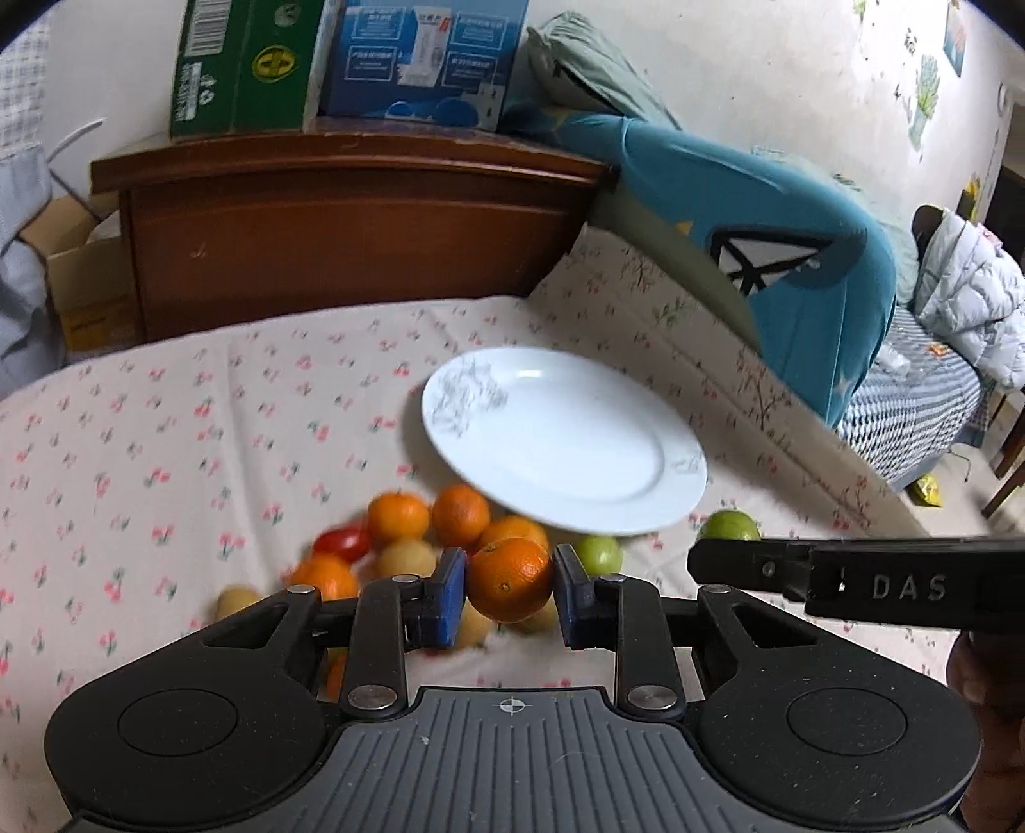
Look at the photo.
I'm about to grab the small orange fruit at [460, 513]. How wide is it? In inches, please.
1.1 inches
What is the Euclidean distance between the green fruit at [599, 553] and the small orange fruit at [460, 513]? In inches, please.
2.9 inches
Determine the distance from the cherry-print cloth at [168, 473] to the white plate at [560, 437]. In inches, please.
10.4 inches
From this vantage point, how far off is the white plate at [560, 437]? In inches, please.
13.2 inches
